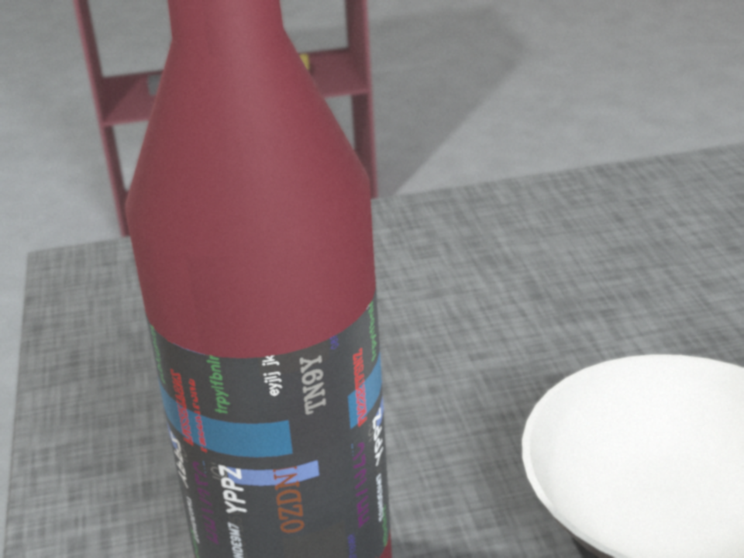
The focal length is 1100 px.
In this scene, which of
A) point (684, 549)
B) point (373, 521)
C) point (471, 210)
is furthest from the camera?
point (471, 210)

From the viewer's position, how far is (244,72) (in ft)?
0.990

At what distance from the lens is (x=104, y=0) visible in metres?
3.390

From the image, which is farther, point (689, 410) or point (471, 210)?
point (471, 210)

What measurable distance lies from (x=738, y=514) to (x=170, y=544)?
24.1cm

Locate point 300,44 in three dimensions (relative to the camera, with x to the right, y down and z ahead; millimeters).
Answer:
(-195, -639, 2994)

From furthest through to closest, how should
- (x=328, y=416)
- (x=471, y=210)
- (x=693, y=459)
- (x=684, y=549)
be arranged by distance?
(x=471, y=210), (x=693, y=459), (x=684, y=549), (x=328, y=416)

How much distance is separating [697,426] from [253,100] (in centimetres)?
29.2

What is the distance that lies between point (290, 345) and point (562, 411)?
20.0 centimetres

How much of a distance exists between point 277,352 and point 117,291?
33.2 centimetres

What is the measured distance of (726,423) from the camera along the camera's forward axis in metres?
0.496

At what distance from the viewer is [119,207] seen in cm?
209.8

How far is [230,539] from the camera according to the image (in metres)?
0.377

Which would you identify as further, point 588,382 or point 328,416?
point 588,382

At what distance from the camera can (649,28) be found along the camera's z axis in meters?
2.962

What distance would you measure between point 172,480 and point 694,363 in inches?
9.64

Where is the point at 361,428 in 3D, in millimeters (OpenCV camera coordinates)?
(-3, 50, 366)

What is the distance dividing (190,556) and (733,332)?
0.992 ft

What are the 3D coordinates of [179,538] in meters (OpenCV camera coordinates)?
(-0.083, 0.112, 0.474)

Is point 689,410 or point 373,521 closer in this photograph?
point 373,521

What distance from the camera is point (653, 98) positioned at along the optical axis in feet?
8.485

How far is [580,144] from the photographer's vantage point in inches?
94.82

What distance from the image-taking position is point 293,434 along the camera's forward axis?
34.8cm
